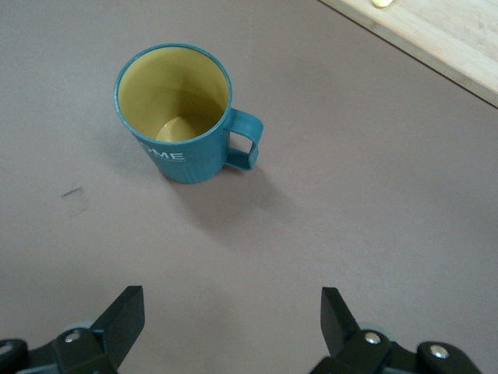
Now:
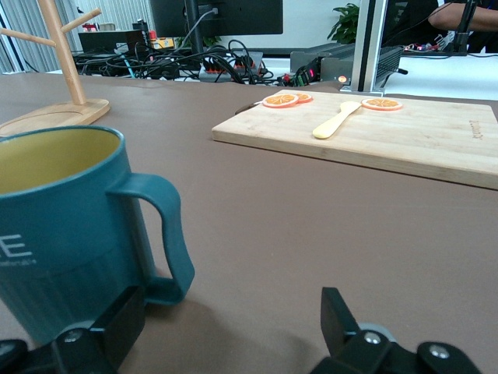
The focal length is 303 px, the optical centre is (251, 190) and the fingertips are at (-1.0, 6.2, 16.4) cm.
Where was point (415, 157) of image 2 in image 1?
[450, 57]
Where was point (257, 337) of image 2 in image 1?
[289, 193]
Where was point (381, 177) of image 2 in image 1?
[412, 69]
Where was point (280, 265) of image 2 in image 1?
[310, 147]
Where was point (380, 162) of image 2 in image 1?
[419, 53]
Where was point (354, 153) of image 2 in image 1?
[400, 37]
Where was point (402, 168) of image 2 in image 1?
[434, 65]
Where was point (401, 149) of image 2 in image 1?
[445, 43]
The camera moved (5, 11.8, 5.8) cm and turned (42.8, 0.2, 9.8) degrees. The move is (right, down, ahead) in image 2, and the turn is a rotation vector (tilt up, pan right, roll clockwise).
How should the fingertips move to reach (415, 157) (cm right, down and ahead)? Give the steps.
In image 1: (450, 57)
Lens distortion: small
Corrected for the turn = (450, 57) rotated by (-42.8, -0.2, -9.8) degrees = (431, 263)
Shift in y = 263 - 157 = 106 px
Pixels from centre = 263 - 190 = 73 px
Depth = (focal length * move down - pixels from centre * move ahead) / shift = (303 * 11.8 - 73 * 5.8) / 106 = (3575.4 - 423.4) / 106 = 3152 / 106 = 29.7 cm
Right of the camera ≈ 16.2 cm
Down from the camera ≈ -3.3 cm
Offset = (right, down, depth) - fingertips = (16.2, -3.3, 29.7) - (-1.0, 6.2, 16.4) = (17.2, -9.5, 13.3) cm
Would closing now pinch that exact spot? no
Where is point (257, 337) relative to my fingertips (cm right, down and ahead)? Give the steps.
In image 1: (289, 193)
Lens distortion: small
Corrected for the turn = (289, 193) rotated by (-42.8, -0.2, -9.8) degrees = (326, 464)
Shift in y = 464 - 337 = 127 px
Pixels from centre = 464 - 190 = 274 px
Depth = (focal length * move down - pixels from centre * move ahead) / shift = (303 * 11.8 - 274 * 5.8) / 127 = (3575.4 - 1589.2) / 127 = 1986.2 / 127 = 15.6 cm
Right of the camera = (x - centre x) * depth / focal length = (257 - 251) * 15.6 / 303 = 0.3 cm
Down from the camera = (y - centre y) * depth / focal length = (337 - 190) * 15.6 / 303 = 7.6 cm
Offset = (right, down, depth) - fingertips = (0.3, 7.6, 15.6) - (-1.0, 6.2, 16.4) = (1.3, 1.4, -0.8) cm
Would closing now pinch that exact spot? maybe
